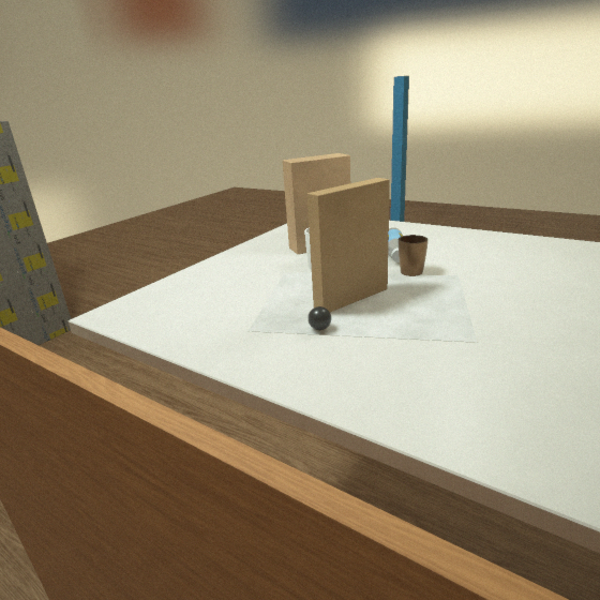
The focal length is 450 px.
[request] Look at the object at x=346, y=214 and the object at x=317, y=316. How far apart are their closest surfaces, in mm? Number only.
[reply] 30
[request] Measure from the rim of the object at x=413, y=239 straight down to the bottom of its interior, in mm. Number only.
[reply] 69
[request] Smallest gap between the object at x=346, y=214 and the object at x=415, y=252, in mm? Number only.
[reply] 71
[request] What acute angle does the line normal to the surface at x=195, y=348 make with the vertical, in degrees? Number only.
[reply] 0
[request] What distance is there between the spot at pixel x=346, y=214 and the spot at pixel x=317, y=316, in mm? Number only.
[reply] 181
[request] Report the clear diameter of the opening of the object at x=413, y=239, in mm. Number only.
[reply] 52
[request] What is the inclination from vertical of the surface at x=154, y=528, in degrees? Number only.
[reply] 0
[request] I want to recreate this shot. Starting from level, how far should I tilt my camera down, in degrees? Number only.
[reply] 25
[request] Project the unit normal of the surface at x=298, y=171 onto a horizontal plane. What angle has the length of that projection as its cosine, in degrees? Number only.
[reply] 0
